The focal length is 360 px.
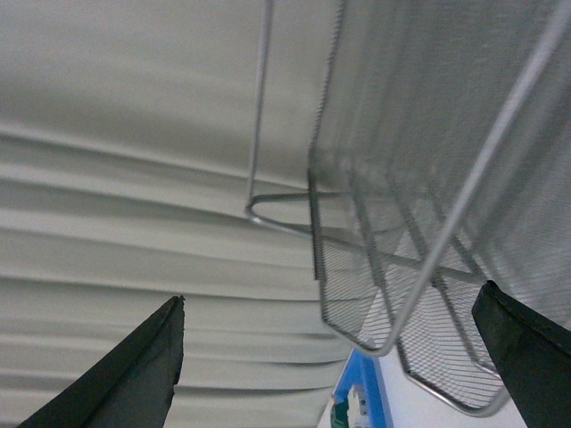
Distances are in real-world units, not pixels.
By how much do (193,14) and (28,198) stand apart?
34.1cm

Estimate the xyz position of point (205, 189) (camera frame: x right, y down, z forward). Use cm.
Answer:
(-11.6, -4.2, 51.3)

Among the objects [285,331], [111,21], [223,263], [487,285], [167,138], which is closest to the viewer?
[487,285]

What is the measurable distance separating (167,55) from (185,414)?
30.98 inches

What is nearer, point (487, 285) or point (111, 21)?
point (487, 285)

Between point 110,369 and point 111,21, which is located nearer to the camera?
point 110,369

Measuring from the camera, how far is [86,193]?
0.503 meters

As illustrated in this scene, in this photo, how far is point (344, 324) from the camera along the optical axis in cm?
27.4

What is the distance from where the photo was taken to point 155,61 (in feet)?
1.415

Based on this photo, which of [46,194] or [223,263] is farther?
[223,263]

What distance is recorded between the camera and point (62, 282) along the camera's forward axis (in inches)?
22.91

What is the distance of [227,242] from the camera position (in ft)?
1.813

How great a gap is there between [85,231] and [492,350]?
56.6cm

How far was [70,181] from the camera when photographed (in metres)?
0.489

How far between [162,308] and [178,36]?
0.417m

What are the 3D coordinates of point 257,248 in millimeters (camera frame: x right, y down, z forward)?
(-45, 48, 563)

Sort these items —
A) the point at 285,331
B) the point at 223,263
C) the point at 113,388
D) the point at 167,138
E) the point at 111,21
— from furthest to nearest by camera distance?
1. the point at 285,331
2. the point at 223,263
3. the point at 167,138
4. the point at 111,21
5. the point at 113,388

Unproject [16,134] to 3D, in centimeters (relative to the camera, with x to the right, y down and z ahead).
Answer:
(-34.8, -10.9, 45.5)

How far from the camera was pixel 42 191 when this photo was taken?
49.4cm

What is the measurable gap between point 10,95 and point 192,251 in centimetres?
30.9

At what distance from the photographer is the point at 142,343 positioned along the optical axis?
0.078 m

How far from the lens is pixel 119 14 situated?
0.404 m

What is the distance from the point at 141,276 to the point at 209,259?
12.1 cm
